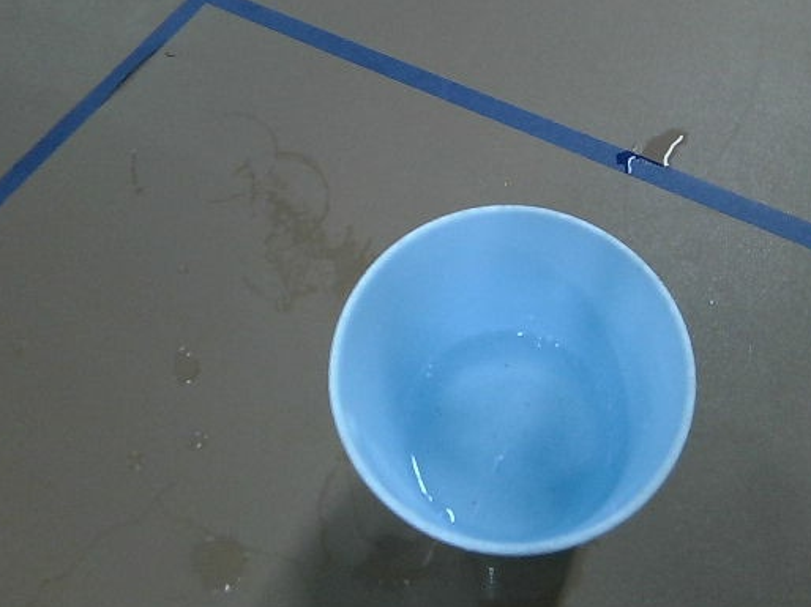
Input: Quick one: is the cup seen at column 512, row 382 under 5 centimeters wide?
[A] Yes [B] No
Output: [B]
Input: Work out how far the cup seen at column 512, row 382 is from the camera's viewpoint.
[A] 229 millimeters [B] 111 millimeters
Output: [A]
